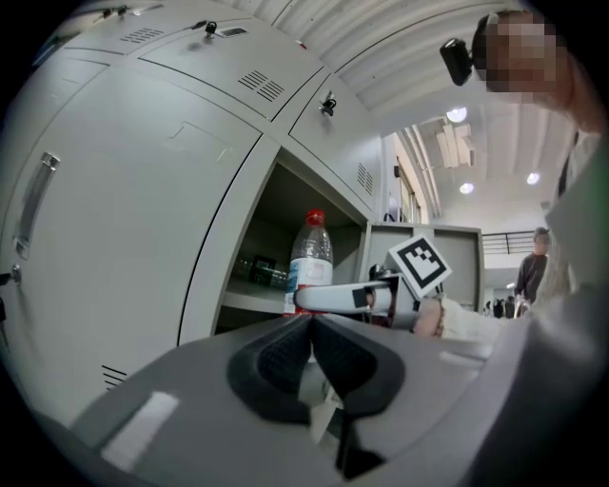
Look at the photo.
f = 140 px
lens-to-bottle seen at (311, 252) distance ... 7.8 in.
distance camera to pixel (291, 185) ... 11.6 in.
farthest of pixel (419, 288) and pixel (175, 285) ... Pixel (419, 288).
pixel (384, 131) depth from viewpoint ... 40.9 in.
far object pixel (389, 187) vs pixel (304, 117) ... Pixel (389, 187).
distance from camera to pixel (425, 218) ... 171.5 in.
